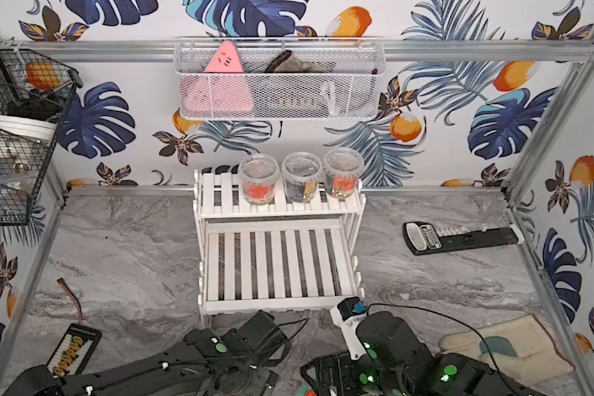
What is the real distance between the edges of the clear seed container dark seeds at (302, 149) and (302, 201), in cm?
9.1
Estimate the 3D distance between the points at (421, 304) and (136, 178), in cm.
78.4
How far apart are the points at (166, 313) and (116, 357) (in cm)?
13.6
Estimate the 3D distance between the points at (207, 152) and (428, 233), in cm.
57.4
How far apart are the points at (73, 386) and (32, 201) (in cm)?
39.7
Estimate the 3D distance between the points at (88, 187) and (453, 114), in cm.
93.7
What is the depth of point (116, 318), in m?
1.007
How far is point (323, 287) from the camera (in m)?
0.900
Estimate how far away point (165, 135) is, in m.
1.158
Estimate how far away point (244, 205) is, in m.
0.832
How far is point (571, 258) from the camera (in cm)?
105.1
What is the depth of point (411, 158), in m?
1.214
